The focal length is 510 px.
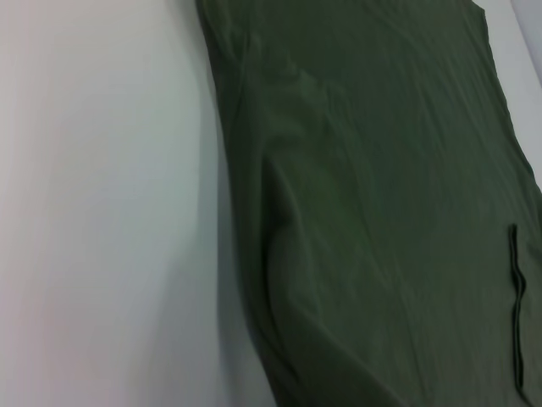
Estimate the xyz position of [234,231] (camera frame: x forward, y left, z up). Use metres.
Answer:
(0.218, 0.013, -0.010)

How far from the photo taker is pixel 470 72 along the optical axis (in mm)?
587

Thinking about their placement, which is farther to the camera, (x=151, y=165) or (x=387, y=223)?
(x=387, y=223)

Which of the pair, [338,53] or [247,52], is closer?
[247,52]

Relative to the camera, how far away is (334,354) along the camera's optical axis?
0.21m

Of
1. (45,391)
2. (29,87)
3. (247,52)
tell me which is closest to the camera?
(45,391)

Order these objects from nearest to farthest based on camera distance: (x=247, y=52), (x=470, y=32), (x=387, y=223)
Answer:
(x=247, y=52) < (x=387, y=223) < (x=470, y=32)

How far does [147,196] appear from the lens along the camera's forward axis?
0.19 meters

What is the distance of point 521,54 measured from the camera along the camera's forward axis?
0.88 meters

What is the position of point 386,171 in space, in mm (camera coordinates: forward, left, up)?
(339, -80, 23)

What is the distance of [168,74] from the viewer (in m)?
0.22

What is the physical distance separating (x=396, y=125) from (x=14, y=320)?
0.996 ft

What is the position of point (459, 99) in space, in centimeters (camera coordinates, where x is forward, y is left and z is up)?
(51.7, -19.3, 10.6)

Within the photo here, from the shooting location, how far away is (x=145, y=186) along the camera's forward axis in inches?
7.58

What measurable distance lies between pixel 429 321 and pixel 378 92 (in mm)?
167

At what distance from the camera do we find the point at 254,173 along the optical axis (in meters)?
0.23

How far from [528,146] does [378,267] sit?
0.49 m

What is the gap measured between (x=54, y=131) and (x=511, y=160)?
518 millimetres

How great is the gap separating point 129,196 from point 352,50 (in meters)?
0.24

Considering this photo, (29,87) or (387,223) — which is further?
(387,223)

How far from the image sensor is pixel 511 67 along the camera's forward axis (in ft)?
2.58

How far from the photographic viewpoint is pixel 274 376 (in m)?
0.20

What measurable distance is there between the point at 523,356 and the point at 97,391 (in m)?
0.34
